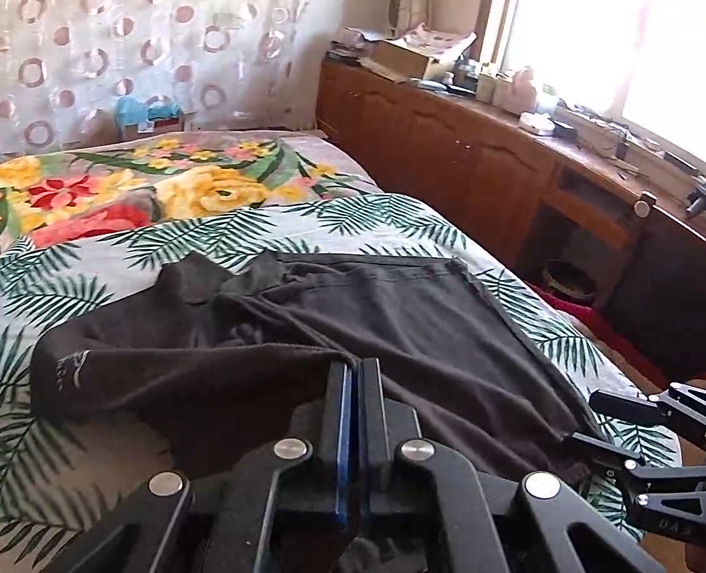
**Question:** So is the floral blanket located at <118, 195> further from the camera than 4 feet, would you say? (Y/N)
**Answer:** N.

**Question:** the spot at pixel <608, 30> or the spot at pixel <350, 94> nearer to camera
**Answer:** spot at pixel <608, 30>

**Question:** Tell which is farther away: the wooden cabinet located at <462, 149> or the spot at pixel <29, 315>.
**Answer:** wooden cabinet located at <462, 149>

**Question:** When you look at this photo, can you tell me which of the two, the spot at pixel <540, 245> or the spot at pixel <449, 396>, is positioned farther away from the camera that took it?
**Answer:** spot at pixel <540, 245>

